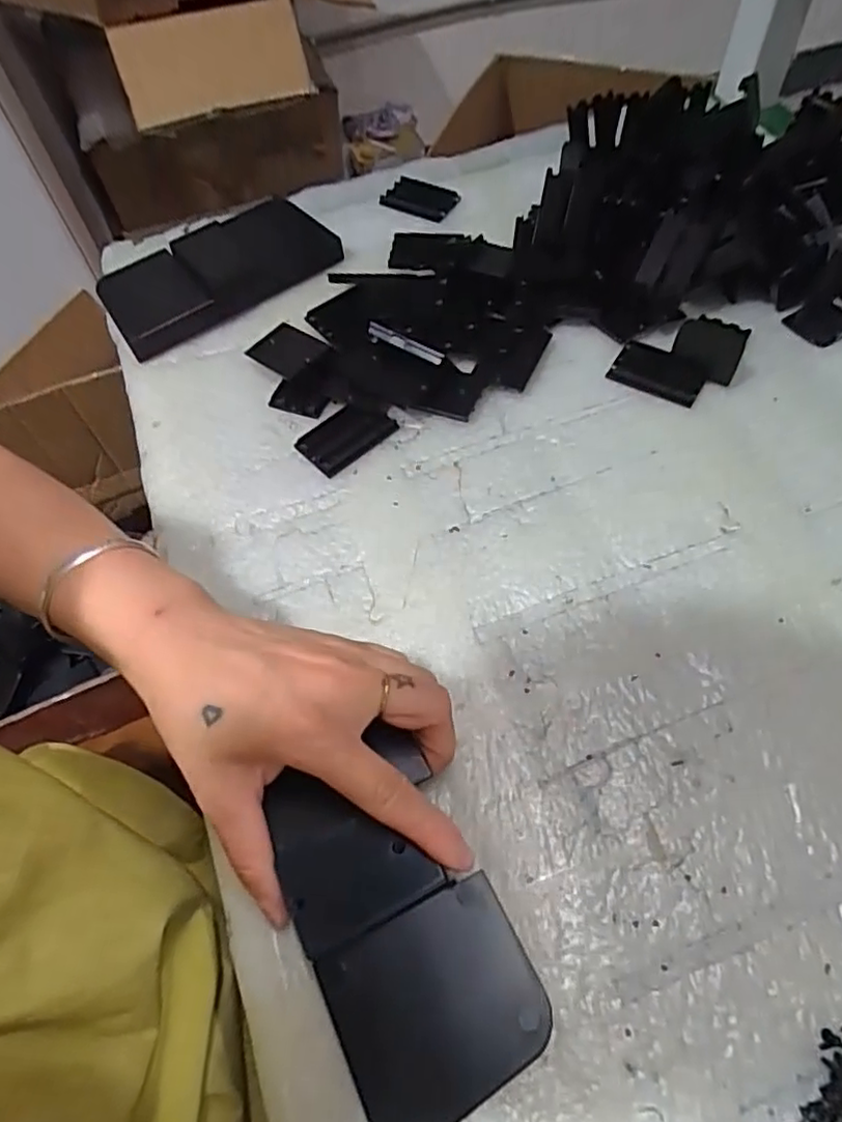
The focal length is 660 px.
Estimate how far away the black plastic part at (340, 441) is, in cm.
39.9
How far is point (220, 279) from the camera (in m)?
0.454
